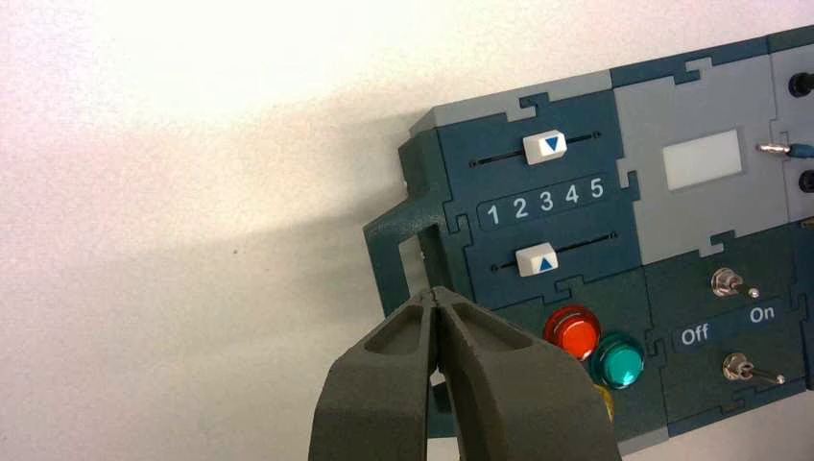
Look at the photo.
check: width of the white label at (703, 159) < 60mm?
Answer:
yes
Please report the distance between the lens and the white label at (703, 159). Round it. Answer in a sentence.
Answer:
The depth of the white label at (703, 159) is 0.24m.
